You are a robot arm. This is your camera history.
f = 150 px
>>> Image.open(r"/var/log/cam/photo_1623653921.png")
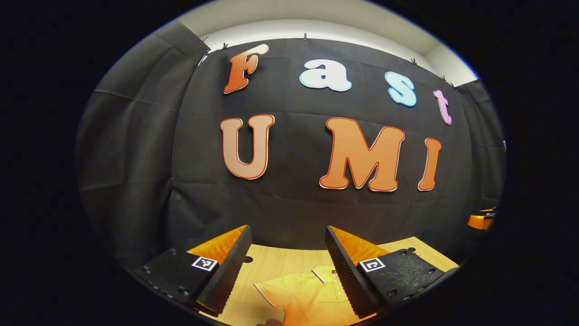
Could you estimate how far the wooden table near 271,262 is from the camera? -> It's about 51.0 cm away.
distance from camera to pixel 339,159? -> The camera is 56.2 cm from pixel 339,159.
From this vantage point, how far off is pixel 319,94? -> Roughly 57.1 cm.
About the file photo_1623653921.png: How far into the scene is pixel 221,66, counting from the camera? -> Its depth is about 64.0 cm.
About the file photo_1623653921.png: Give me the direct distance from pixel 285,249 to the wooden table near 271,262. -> I get 14.0 cm.
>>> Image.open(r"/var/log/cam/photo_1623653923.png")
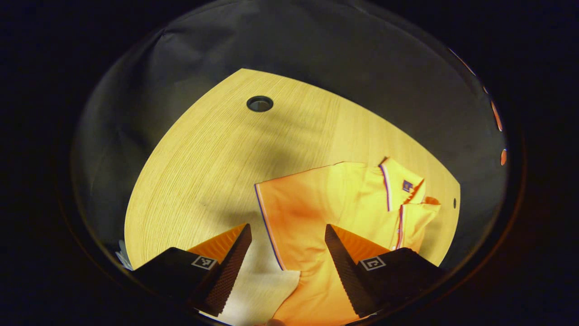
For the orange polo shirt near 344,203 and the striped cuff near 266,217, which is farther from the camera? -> The orange polo shirt is more distant.
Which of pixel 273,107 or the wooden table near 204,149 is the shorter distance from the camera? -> I'd say the wooden table near 204,149.
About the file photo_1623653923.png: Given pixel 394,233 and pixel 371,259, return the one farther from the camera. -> Pixel 394,233 sits farther back.
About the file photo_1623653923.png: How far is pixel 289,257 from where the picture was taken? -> About 17.4 cm.
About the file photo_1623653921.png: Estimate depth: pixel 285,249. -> 63.5 cm from the camera.
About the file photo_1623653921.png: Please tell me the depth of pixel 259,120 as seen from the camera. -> The camera is 59.7 cm from pixel 259,120.
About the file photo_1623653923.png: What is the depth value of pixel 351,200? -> The depth is 22.9 cm.
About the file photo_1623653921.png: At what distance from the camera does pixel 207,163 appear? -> Roughly 65.6 cm from the viewpoint.
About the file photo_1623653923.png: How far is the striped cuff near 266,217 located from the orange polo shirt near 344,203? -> Roughly 12.9 cm in a straight line.
